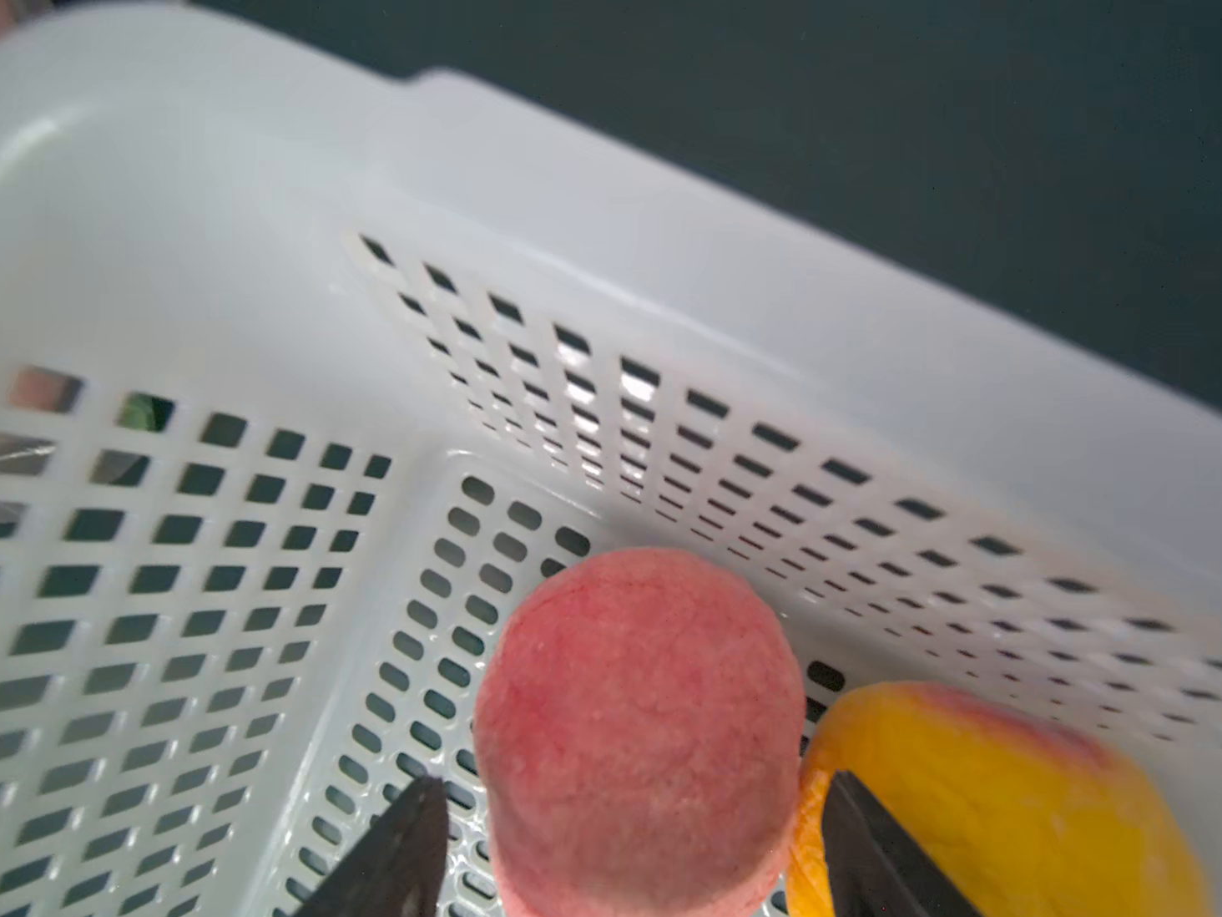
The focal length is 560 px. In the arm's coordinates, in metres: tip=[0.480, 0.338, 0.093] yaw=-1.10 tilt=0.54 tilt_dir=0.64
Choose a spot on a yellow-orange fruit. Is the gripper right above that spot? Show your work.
Yellow-orange fruit: pixel (1020, 824)
Spot straight below the gripper: (628, 811)
Offset right in the picture ≈ 0.062 m
Offset up in the picture ≈ 0.002 m
Picture right, in the arm's axes = (cos(yaw), sin(yaw)) = (cos(-1.10), sin(-1.10)) = (0.454, -0.891)
Picture up, in the arm's axes = (-sin(yaw), cos(yaw)) = (0.891, 0.454)
Move = offset right · picture right + offset up · picture up = 0.062 · (0.454, -0.891) + 0.002 · (0.891, 0.454) = (0.030, -0.054) m
Target = tip + move = (0.480, 0.338) + (0.030, -0.054) = (0.510, 0.284) m
Length of the move = √(0.030² + (-0.054)²) = 0.062 m
Lined up (within 0.02 m)? 0.062 ≥ 0.02, so no
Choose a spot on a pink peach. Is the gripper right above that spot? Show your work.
Pink peach: pixel (638, 762)
Spot straight below the gripper: (628, 811)
Offset right in the picture ≈ 0.002 m
Offset up in the picture ≈ 0.010 m
Picture right, in the arm's axes = (cos(yaw), sin(yaw)) = (cos(-1.10), sin(-1.10)) = (0.454, -0.891)
Picture up, in the arm's axes = (-sin(yaw), cos(yaw)) = (0.891, 0.454)
Move = offset right · picture right + offset up · picture up = 0.002 · (0.454, -0.891) + 0.010 · (0.891, 0.454) = (0.010, 0.003) m
Target = tip + move = (0.480, 0.338) + (0.010, 0.003) = (0.490, 0.341) m
Length of the move = √(0.010² + 0.003²) = 0.010 m
Lined up (within 0.02 m)? 0.010 < 0.02, so yes
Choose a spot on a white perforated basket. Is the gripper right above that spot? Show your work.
White perforated basket: pixel (151, 217)
Spot straight below the gripper: (628, 811)
Offset right in the picture ≈ -0.069 m
Offset up in the picture ≈ 0.085 m
Picture right, in the arm's axes = (cos(yaw), sin(yaw)) = (cos(-1.10), sin(-1.10)) = (0.454, -0.891)
Picture up, in the arm's axes = (-sin(yaw), cos(yaw)) = (0.891, 0.454)
Move = offset right · picture right + offset up · picture up = -0.069 · (0.454, -0.891) + 0.085 · (0.891, 0.454) = (0.044, 0.100) m
Target = tip + move = (0.480, 0.338) + (0.044, 0.100) = (0.524, 0.438) m
Length of the move = √(0.044² + 0.100²) = 0.109 m
Lined up (within 0.02 m)? 0.109 ≥ 0.02, so no
